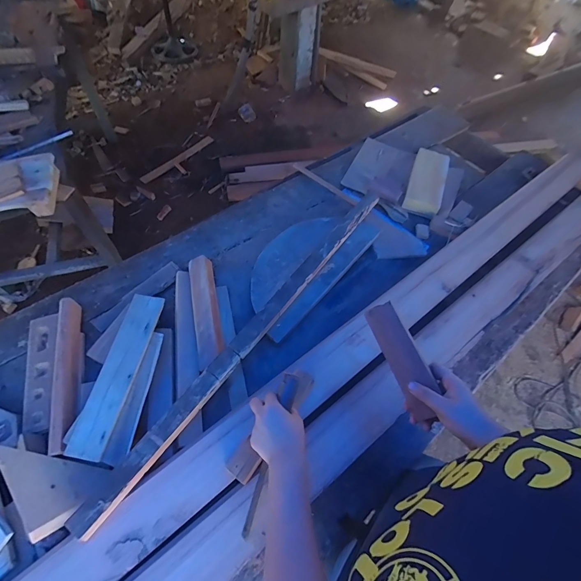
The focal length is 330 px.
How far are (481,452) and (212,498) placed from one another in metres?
0.445

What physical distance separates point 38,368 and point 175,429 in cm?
35.8

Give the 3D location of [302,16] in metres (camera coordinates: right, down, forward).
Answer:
(0.082, -1.930, 2.287)

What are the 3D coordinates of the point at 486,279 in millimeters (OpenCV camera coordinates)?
(514, -30, 853)

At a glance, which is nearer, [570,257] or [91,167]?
[570,257]

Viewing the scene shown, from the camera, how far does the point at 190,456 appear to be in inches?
23.21

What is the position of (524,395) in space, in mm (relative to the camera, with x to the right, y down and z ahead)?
(1092, 491, 1514)

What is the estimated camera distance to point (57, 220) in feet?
5.410

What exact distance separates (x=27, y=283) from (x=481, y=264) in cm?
194.0

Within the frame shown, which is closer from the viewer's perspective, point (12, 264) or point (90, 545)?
point (90, 545)

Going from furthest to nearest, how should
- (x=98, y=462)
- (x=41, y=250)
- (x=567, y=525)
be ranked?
(x=41, y=250) > (x=98, y=462) > (x=567, y=525)

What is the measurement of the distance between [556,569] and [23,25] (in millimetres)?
2458

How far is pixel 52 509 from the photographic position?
532 millimetres

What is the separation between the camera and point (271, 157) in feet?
7.322

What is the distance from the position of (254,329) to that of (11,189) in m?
0.795

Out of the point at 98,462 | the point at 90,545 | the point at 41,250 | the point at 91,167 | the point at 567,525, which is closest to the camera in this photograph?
the point at 567,525

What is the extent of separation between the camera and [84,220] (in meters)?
1.382

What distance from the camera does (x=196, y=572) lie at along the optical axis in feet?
1.635

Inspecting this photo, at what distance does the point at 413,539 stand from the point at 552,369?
183.2 centimetres

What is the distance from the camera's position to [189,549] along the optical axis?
1.668 feet

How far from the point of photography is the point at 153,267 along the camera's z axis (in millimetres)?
871

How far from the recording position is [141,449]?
22.07 inches
